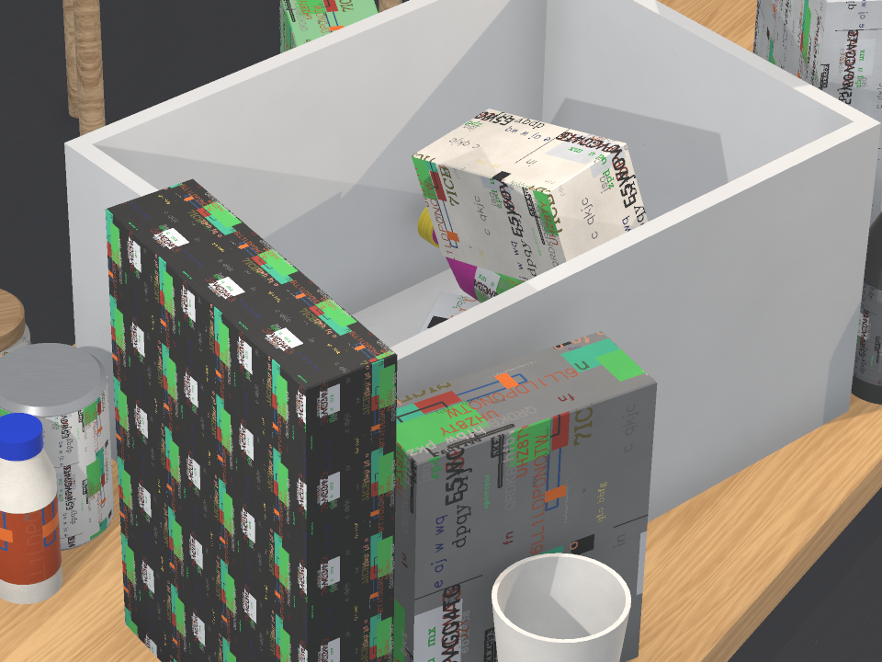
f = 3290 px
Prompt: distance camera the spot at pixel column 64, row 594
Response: ~198 centimetres

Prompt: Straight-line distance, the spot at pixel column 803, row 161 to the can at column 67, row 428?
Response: ~47 centimetres

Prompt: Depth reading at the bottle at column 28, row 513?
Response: ~193 centimetres

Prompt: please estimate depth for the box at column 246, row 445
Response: ~174 centimetres

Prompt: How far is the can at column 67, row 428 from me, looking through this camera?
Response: ~196 centimetres

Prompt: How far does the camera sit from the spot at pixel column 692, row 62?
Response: ~212 centimetres

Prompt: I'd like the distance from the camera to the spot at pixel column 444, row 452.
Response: ~177 centimetres

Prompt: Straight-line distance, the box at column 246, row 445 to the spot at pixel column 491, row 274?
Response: ~44 centimetres

